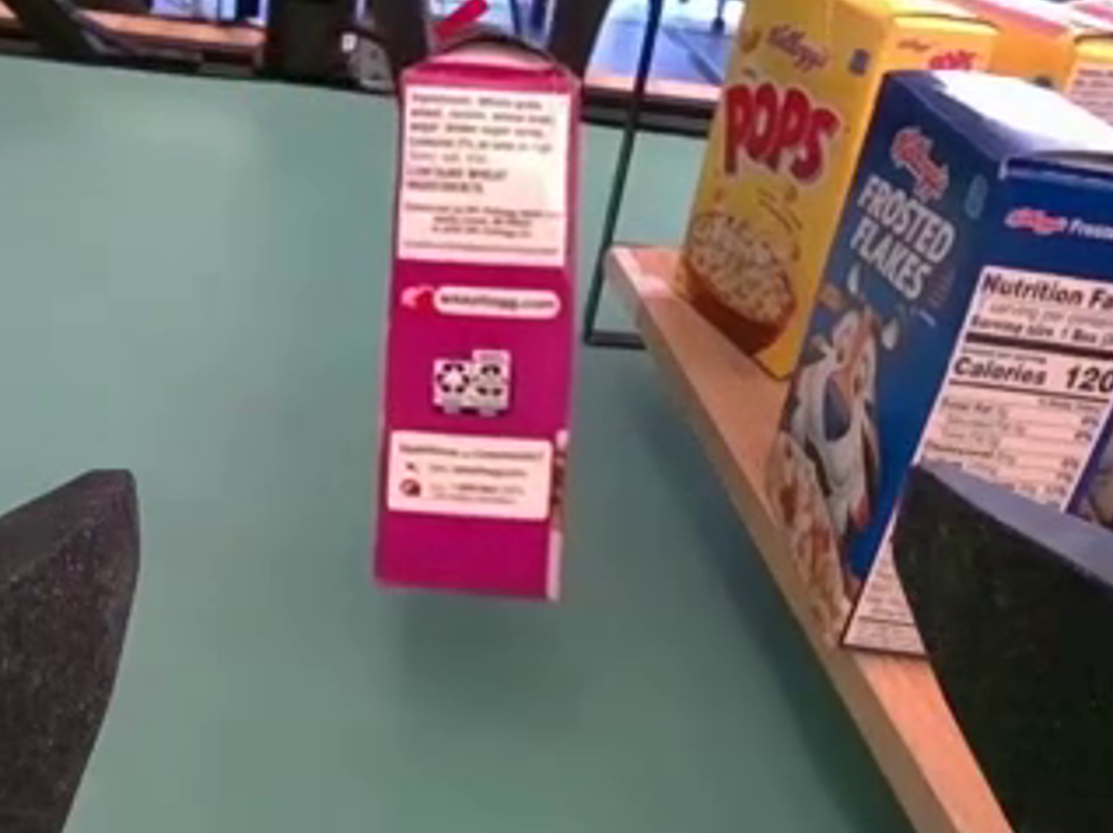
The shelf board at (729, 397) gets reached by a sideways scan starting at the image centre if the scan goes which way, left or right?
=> right
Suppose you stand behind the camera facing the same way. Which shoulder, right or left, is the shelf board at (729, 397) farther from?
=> left
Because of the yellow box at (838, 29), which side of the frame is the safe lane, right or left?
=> left
